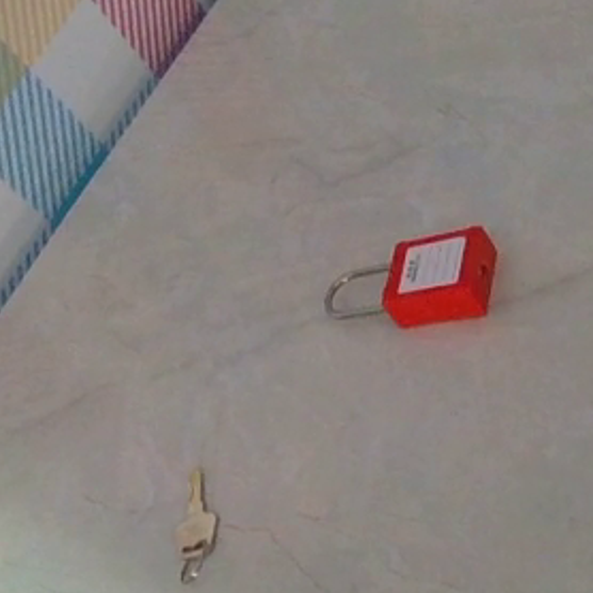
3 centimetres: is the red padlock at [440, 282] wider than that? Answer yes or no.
yes
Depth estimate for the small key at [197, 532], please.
approximately 40.5 centimetres
